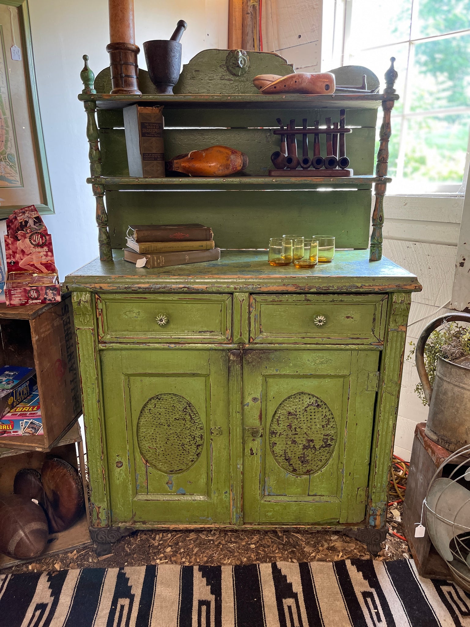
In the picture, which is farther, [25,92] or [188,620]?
[25,92]

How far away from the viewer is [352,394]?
1.79 meters

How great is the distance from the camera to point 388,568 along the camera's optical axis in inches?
73.7

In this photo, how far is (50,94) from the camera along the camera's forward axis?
2.15 meters

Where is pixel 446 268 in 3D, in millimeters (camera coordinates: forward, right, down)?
(2254, 1068, -226)

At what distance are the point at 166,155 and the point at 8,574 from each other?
76.9 inches

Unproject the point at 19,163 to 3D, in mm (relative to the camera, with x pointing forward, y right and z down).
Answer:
(2055, -993, -691)

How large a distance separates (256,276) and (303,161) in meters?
0.64

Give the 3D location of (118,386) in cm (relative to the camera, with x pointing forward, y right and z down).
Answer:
(180, -47, 30)

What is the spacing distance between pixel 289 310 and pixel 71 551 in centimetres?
142

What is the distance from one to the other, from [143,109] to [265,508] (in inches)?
68.4

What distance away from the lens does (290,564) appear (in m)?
1.89

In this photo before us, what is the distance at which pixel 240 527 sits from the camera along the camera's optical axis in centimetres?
194

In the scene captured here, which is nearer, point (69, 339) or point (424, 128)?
point (69, 339)

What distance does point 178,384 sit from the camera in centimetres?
180

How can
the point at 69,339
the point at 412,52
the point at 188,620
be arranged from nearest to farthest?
the point at 188,620 < the point at 69,339 < the point at 412,52

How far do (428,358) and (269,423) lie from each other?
77 centimetres

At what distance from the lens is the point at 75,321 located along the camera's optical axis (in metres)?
1.69

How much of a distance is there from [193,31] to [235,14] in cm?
27

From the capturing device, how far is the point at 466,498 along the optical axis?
5.27ft

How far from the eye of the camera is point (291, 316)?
5.60 ft

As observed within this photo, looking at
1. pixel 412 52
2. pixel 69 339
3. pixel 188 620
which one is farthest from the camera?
pixel 412 52
